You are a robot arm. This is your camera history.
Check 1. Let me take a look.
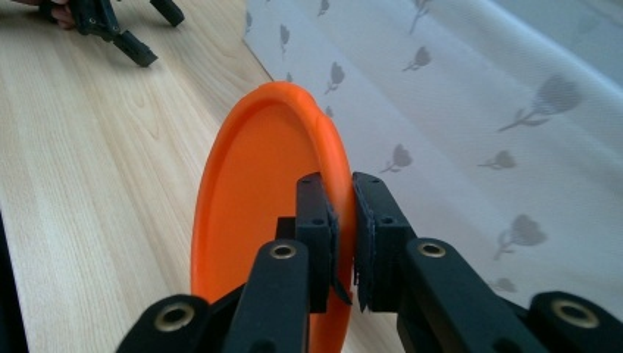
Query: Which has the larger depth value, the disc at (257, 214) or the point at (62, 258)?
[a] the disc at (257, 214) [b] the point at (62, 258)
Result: b
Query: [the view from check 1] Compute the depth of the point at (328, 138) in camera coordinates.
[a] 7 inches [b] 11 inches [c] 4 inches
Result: c
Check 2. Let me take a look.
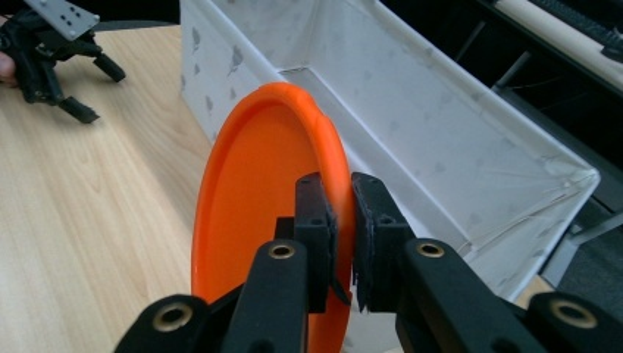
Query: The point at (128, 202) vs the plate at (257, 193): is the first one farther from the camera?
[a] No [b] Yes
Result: b
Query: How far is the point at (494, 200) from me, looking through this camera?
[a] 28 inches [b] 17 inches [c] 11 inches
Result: b
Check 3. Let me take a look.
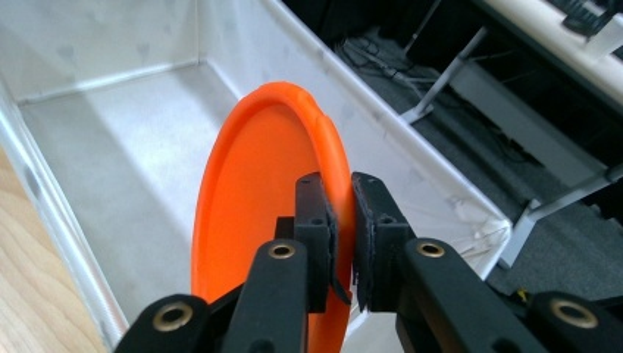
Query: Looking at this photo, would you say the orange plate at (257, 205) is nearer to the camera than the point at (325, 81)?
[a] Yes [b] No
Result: a
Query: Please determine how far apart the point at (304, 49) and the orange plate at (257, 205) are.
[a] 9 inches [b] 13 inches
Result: a
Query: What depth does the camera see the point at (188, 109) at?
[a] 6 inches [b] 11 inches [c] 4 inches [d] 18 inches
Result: d
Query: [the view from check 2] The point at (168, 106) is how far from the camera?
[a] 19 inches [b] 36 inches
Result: a
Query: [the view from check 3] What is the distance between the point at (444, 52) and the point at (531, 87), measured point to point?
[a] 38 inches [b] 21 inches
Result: b
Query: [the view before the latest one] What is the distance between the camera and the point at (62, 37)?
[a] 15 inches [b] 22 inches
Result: a
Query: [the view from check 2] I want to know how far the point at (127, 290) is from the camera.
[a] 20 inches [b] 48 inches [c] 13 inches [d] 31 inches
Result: c
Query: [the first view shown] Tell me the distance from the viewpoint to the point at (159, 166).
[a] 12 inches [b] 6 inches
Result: a
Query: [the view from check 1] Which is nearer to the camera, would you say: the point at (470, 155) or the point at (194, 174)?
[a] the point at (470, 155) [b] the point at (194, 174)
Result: a
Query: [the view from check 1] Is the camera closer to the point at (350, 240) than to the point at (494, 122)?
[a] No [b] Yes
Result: b
